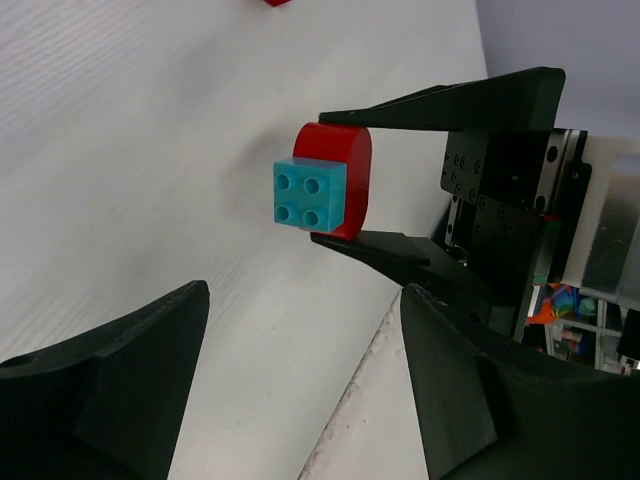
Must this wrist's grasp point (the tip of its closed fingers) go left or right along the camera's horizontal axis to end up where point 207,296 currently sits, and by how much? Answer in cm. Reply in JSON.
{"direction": "left", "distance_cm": 3.7}

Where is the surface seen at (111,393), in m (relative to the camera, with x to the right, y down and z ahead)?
(-0.043, 0.031, 0.082)

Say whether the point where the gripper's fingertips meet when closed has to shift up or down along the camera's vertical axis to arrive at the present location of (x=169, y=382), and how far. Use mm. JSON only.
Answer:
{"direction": "down", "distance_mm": 22}

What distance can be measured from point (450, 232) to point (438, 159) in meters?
0.301

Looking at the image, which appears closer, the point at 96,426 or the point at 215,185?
the point at 96,426

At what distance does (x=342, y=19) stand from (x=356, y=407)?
0.398 meters

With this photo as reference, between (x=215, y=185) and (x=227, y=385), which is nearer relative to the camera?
(x=215, y=185)

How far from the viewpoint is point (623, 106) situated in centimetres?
58.8

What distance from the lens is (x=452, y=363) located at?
0.092m

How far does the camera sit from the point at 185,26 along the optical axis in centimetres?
23.4

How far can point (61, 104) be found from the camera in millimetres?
193

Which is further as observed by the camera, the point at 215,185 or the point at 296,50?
the point at 296,50

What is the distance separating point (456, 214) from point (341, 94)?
17.7cm

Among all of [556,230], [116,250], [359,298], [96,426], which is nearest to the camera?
[96,426]

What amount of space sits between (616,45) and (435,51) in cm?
28.2

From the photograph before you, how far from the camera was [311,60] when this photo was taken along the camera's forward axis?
1.037 feet

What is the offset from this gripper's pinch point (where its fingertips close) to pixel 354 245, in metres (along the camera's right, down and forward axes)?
(0.027, -0.017, 0.069)

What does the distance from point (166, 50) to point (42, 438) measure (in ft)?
0.737

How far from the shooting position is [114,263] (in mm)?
223

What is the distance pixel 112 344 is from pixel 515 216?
0.155 metres

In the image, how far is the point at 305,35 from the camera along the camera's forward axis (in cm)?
30.7

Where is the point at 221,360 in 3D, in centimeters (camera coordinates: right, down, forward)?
(-7.1, 8.5, 29.2)

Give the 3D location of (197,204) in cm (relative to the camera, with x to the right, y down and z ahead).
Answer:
(-7.8, -2.8, 25.8)

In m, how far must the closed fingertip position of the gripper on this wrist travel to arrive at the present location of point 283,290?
0.185

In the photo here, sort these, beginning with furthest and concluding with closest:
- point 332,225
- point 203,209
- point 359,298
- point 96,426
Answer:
1. point 359,298
2. point 203,209
3. point 332,225
4. point 96,426

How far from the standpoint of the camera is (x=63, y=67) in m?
0.191

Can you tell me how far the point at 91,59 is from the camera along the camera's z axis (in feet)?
0.655
